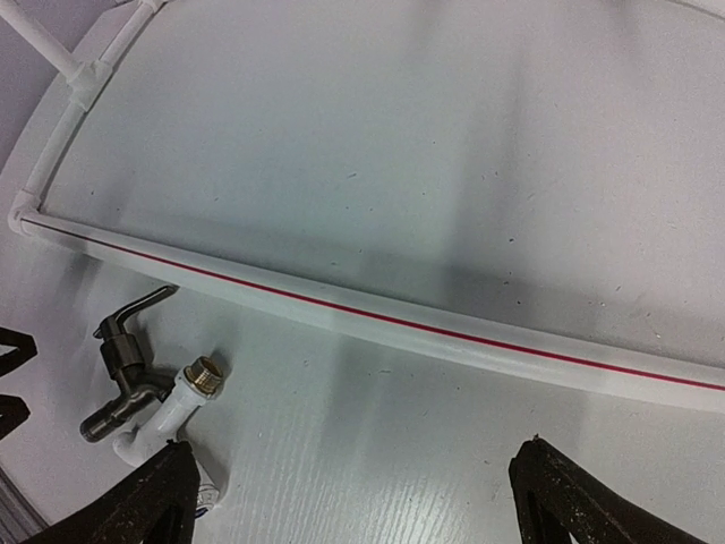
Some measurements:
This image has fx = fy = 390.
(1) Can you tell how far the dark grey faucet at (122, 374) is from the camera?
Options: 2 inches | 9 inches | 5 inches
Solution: 9 inches
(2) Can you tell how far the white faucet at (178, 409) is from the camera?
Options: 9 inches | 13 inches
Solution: 9 inches
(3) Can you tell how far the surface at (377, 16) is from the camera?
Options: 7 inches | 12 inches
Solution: 12 inches
